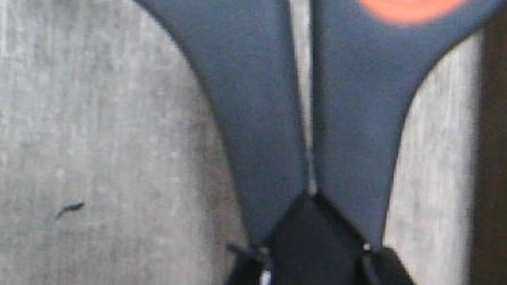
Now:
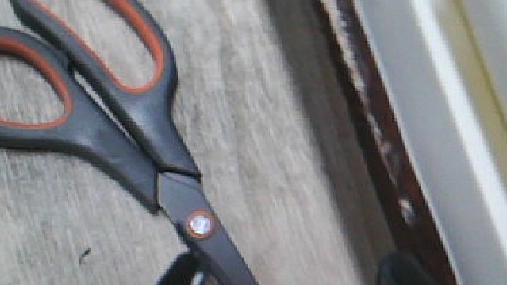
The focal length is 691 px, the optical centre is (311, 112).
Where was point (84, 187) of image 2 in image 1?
[111, 111]
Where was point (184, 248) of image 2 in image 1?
[228, 263]
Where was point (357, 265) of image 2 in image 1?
out of view
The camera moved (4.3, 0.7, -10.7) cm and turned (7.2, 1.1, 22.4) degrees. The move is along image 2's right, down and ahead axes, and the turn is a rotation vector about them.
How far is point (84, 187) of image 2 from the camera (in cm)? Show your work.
Match in image 1: (111, 111)
Lens distortion: small
Without the rotation = (111, 111) rotated by (-7.2, -1.1, -22.4) degrees = (126, 277)
Disparity in y = 277 − 187 = 90 px
Pixels from centre = 277 − 112 = 165 px
Depth = (focal length × move down − pixels from centre × move ahead) / disparity = (691 × 0.7 − 165 × (-10.7)) / 90 = (483.7 − (-1765.5)) / 90 = 2249.2 / 90 = 25.0 cm
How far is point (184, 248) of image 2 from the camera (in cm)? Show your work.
Match in image 1: (228, 263)
Lens distortion: small
Without the rotation = (228, 263) rotated by (-7.2, -1.1, -22.4) degrees = (295, 379)
Disparity in y = 379 − 248 = 131 px
Pixels from centre = 379 − 112 = 267 px
Depth = (focal length × move down − pixels from centre × move ahead) / disparity = (691 × 0.7 − 267 × (-10.7)) / 131 = (483.7 − (-2856.9)) / 131 = 3340.6 / 131 = 25.5 cm
